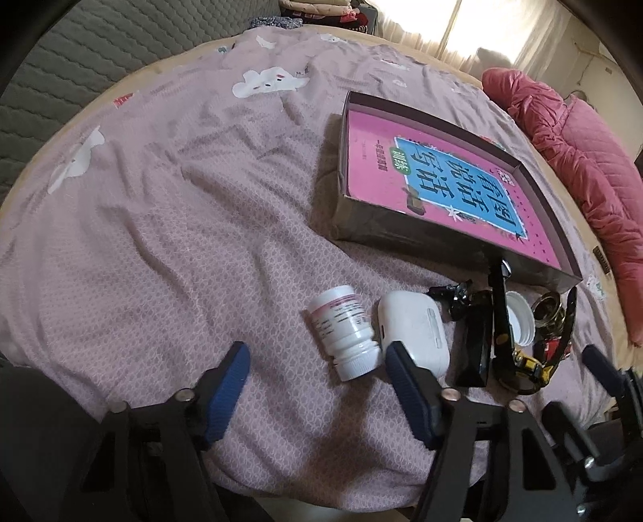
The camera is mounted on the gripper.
The surface at (332, 294) is at a depth of 5.1 inches.
The surface at (319, 279) is at a depth of 5.9 inches.
The surface at (472, 259) is at a depth of 6.5 inches.
